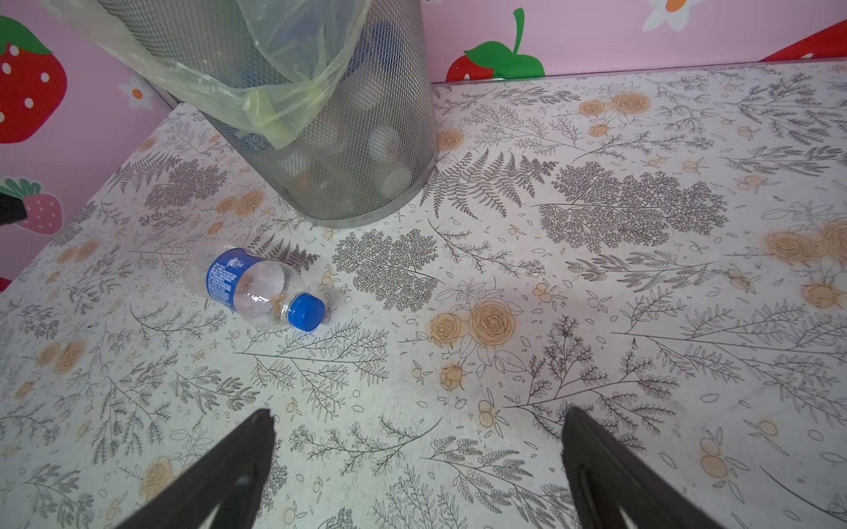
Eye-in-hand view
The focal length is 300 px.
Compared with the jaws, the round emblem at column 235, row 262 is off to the left.
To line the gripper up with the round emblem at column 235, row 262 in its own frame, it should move 17.4cm left and 4.6cm down.
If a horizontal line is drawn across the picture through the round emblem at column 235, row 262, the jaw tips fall below it.
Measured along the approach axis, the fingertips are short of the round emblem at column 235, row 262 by 19.4cm.
